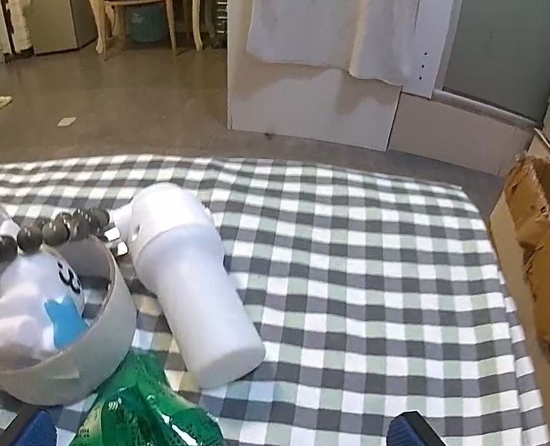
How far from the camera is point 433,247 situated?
21.8 centimetres

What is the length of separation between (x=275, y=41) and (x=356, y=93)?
1.100ft

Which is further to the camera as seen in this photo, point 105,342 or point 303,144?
point 303,144

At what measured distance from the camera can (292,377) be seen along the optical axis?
160 mm

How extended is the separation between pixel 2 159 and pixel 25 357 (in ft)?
5.227

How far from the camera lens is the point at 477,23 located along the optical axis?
1152 millimetres

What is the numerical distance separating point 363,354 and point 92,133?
157.3 cm

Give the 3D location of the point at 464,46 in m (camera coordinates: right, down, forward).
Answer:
(0.685, -0.654, 1.219)

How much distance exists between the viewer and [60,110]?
165.9cm

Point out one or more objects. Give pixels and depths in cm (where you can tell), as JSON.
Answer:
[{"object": "white bottle", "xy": [191, 286], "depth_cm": 15.9}, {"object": "dark bead bracelet", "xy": [49, 237]}, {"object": "white sock", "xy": [52, 328], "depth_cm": 13.1}]

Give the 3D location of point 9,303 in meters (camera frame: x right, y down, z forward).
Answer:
(-0.103, 0.028, 0.129)

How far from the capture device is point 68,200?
23.2 centimetres

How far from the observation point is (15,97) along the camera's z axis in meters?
1.836

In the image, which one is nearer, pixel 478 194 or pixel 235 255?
pixel 235 255

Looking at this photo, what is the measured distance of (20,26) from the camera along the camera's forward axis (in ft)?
7.528

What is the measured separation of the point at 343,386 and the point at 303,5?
123.6 cm

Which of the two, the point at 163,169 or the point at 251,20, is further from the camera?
the point at 251,20

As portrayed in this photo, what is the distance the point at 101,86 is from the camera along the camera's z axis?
6.122 feet
